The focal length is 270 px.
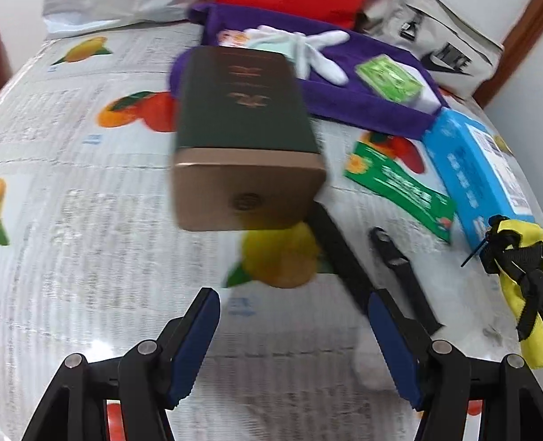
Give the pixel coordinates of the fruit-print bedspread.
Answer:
(54, 203)

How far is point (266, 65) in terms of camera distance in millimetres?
166

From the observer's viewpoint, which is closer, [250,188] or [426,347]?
[426,347]

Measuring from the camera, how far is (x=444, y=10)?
30.2 centimetres

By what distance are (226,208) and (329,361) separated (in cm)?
10.6

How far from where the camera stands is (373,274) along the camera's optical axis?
0.584 feet

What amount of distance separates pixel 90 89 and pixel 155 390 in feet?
0.885

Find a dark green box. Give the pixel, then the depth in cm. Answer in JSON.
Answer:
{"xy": [241, 123], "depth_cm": 13.1}

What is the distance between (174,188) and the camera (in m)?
0.124

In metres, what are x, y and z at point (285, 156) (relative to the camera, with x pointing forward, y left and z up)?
(0.127, -0.006, 0.030)

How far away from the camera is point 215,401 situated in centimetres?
11.7

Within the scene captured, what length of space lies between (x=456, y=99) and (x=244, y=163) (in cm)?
55.2

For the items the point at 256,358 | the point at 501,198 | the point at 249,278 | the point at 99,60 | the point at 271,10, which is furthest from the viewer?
the point at 271,10

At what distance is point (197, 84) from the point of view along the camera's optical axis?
0.464ft

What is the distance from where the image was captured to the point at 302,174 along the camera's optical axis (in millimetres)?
132

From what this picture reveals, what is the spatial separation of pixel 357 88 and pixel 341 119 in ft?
0.296

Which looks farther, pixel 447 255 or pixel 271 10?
pixel 271 10

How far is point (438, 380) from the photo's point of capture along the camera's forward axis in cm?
5.6

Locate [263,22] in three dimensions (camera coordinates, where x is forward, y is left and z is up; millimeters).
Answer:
(309, 18, 275)
